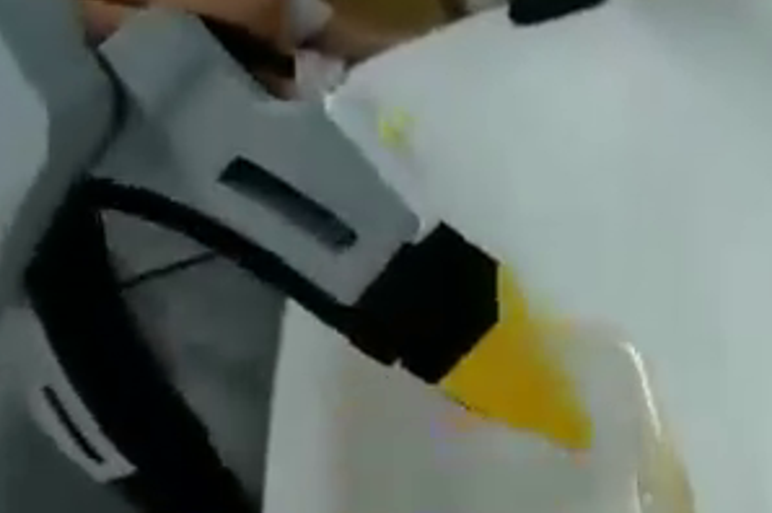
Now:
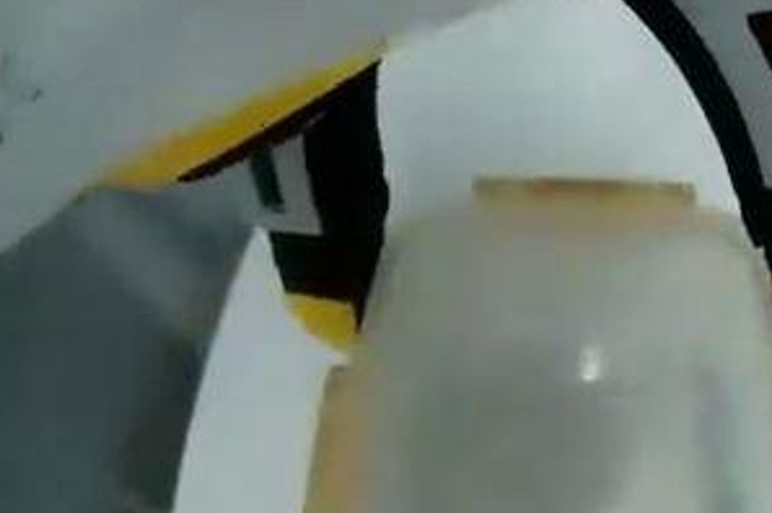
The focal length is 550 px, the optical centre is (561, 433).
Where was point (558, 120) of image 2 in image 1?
[488, 231]
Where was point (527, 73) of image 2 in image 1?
[456, 191]
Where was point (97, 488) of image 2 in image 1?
out of view
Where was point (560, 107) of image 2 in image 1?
[488, 217]
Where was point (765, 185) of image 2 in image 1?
moved
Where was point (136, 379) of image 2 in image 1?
out of view
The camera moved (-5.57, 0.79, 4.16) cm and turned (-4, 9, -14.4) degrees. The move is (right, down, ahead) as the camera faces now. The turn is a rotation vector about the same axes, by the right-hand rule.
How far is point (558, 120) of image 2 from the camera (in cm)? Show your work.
Match in image 1: (488, 231)
Lens distortion: too large to triangulate
Depth by eye ≈ 25.5 cm
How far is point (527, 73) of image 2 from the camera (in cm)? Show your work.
Match in image 1: (456, 191)
Lens distortion: too large to triangulate
Depth by eye ≈ 27.4 cm
